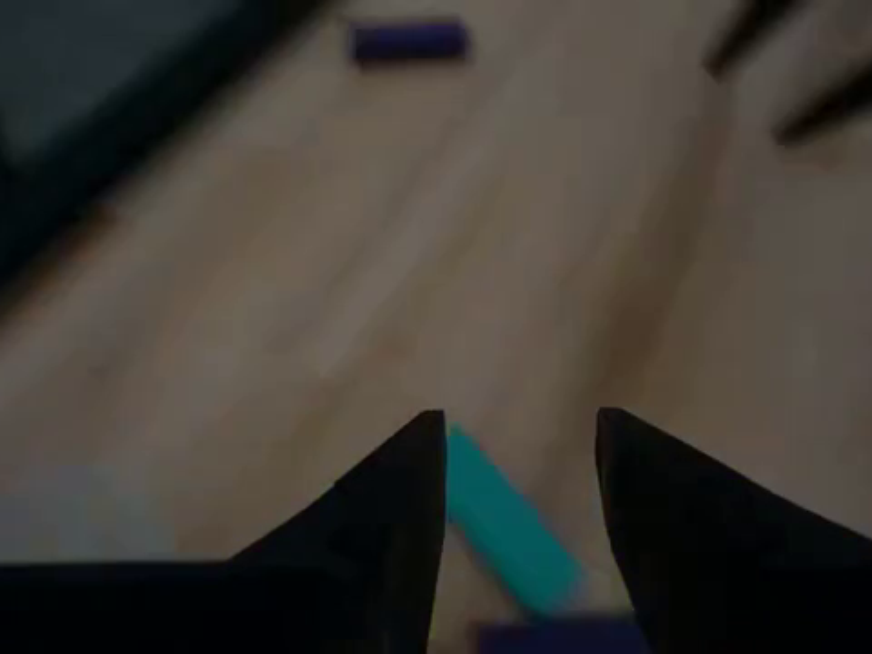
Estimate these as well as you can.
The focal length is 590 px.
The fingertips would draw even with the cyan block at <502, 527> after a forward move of 7.9 cm.
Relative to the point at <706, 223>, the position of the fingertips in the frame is lower.
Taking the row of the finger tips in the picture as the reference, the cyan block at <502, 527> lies below it.
